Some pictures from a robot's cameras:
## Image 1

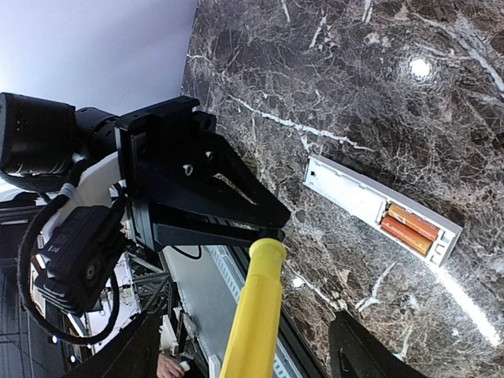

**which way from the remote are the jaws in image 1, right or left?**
Left.

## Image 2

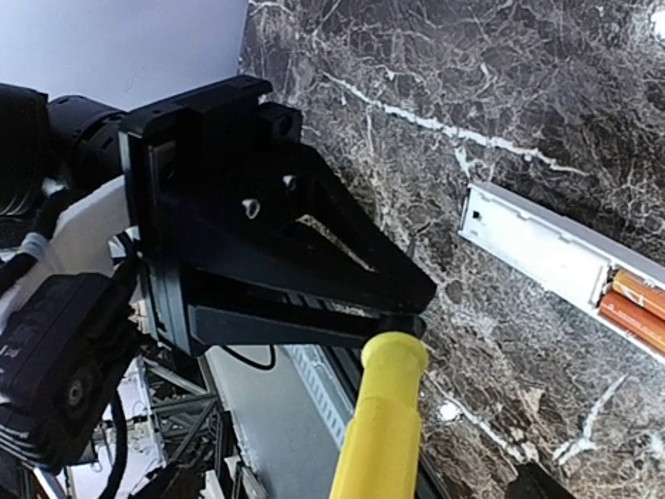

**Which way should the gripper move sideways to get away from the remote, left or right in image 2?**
Left.

